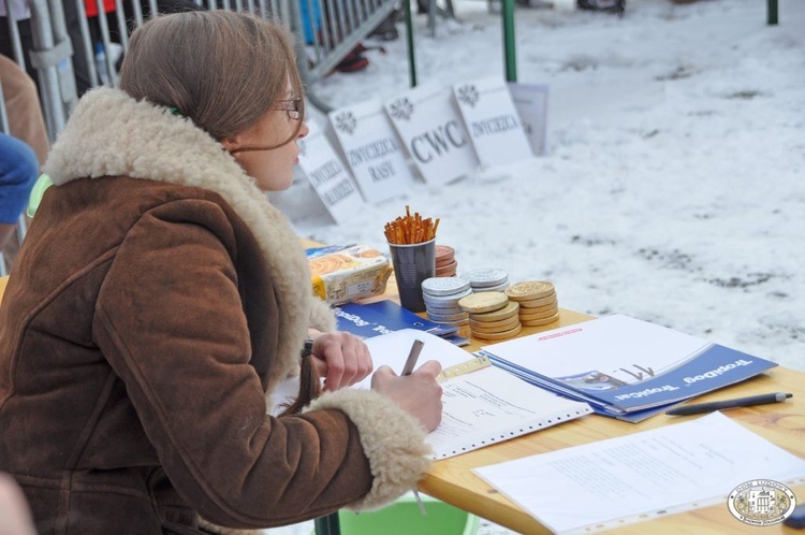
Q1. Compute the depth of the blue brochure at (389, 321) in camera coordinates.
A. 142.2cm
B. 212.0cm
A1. B.

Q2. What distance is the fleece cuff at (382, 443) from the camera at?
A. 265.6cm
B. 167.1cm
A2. B.

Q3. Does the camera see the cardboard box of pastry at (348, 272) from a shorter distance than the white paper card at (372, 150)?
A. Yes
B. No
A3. A.

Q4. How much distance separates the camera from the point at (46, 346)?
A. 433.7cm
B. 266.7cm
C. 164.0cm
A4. C.

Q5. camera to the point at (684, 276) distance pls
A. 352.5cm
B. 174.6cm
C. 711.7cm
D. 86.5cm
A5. A.

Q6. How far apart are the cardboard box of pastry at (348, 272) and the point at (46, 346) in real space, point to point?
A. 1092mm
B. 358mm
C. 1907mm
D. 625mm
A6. D.

